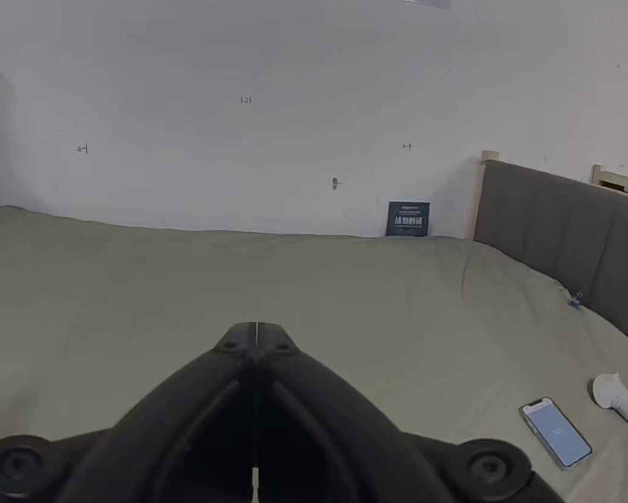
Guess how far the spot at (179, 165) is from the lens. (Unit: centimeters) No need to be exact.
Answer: 112 centimeters
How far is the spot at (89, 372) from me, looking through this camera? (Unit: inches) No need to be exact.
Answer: 17 inches
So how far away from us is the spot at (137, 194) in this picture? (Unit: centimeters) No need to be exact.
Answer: 113 centimeters
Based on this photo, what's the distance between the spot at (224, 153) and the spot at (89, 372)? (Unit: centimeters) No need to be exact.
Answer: 88 centimeters
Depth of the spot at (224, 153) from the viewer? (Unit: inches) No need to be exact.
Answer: 44 inches
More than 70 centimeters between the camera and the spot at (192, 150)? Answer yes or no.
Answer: Yes
